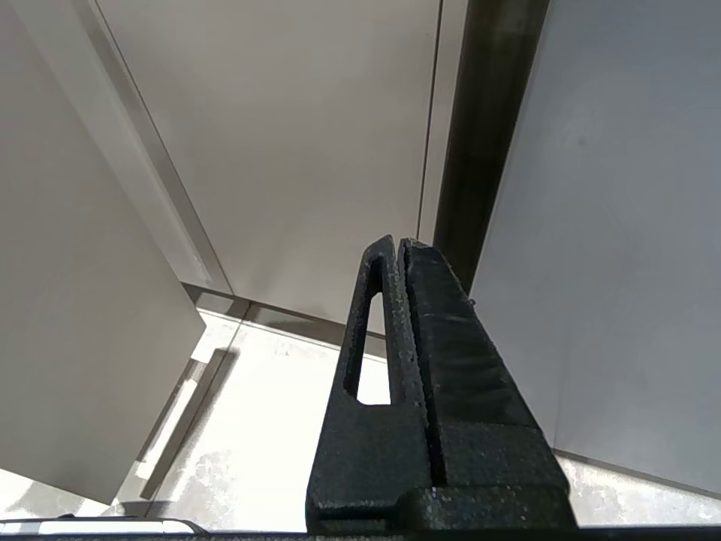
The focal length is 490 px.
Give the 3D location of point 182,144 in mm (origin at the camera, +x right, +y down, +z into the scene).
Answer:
(-213, -150, 573)

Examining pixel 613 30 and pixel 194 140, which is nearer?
pixel 613 30

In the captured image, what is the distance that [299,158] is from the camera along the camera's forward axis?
21.07 inches

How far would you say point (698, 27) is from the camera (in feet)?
0.82

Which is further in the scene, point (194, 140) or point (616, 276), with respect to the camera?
point (194, 140)

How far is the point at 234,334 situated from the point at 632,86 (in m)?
0.81

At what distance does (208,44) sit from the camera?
443 millimetres

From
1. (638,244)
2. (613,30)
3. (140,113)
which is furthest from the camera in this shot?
(140,113)

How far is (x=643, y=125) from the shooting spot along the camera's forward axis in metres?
0.30

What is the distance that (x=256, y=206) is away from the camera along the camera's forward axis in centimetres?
63.5

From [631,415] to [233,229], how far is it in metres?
0.59

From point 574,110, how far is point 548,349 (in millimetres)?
318

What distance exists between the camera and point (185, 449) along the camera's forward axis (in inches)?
33.38

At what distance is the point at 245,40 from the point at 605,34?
0.983 ft

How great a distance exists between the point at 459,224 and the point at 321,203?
8.00 inches

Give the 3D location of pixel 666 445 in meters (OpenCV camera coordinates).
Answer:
(0.415, 0.237, 0.645)

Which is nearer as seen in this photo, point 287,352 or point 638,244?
point 638,244

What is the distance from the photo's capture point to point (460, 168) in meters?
0.39

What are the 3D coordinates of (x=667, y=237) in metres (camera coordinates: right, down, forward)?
(0.234, -0.026, 0.364)

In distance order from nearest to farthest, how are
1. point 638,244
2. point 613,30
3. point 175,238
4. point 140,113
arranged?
point 613,30 → point 638,244 → point 140,113 → point 175,238

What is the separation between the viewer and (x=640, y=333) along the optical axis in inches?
18.52

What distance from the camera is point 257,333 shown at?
3.101 ft

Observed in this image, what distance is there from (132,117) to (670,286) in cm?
58.2
